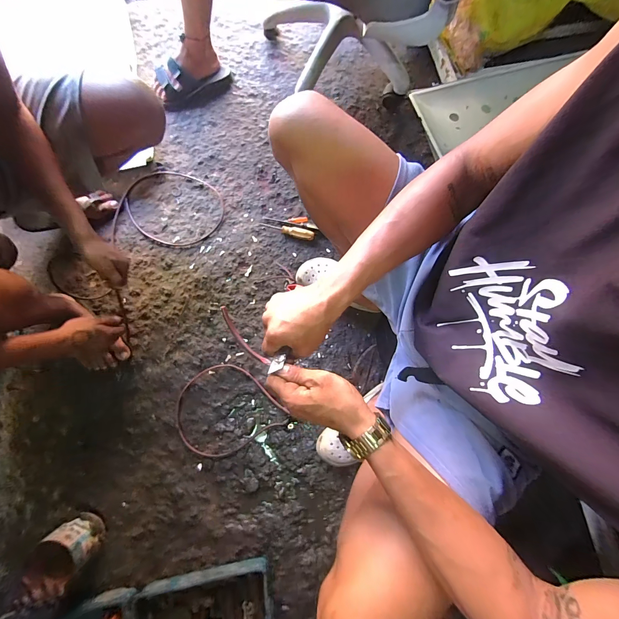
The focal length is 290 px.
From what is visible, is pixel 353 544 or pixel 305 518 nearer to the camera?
pixel 353 544

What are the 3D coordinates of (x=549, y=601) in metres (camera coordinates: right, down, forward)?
(0.208, 0.253, 0.254)

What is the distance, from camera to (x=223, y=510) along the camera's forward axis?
72.3 cm

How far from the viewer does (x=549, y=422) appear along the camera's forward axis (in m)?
0.25

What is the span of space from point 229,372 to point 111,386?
0.34 metres

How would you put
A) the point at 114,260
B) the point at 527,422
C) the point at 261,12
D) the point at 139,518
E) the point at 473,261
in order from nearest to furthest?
the point at 527,422 → the point at 473,261 → the point at 114,260 → the point at 139,518 → the point at 261,12

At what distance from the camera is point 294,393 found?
0.34 meters

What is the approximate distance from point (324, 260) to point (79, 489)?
84.0 centimetres

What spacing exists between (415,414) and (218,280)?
24.48 inches

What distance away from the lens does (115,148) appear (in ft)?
1.89

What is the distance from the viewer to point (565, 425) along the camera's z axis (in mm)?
239

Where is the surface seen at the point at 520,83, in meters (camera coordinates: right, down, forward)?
(0.608, -0.653, 0.845)

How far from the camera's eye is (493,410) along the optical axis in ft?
0.96

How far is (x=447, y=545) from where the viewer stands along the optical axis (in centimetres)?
29.0

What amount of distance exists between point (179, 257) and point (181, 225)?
4.23 inches

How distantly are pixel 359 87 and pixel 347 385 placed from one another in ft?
3.39

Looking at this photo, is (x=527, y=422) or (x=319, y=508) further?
(x=319, y=508)

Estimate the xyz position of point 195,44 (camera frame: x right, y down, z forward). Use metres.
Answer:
(-0.332, -0.772, 0.854)

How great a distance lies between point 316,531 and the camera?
719 mm

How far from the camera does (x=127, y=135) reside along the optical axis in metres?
0.57

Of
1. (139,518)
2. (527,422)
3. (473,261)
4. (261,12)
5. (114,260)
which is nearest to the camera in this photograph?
(527,422)

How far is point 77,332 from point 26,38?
3.865 feet
